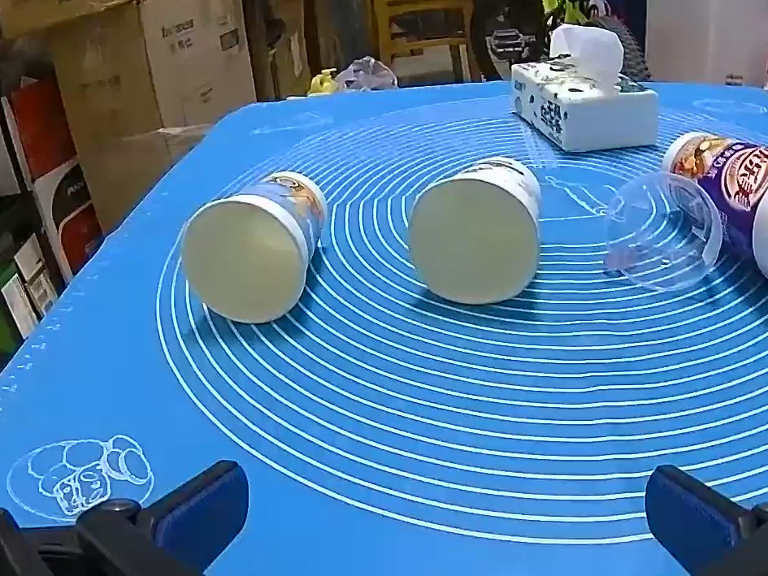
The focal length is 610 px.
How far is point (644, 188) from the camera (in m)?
0.428
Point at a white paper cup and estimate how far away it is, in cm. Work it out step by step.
Pixel: (474, 227)
Edge pixels: (409, 231), (538, 231)
Size in the image = 538 - 409 = 129 px
True size ≈ 6.5 cm
Distance = focal length * true size / size in the image = 610 * 6.5 / 129 = 30.7 cm
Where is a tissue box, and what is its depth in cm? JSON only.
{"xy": [578, 113], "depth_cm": 46.5}
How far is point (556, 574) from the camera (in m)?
0.188
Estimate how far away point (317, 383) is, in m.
0.275
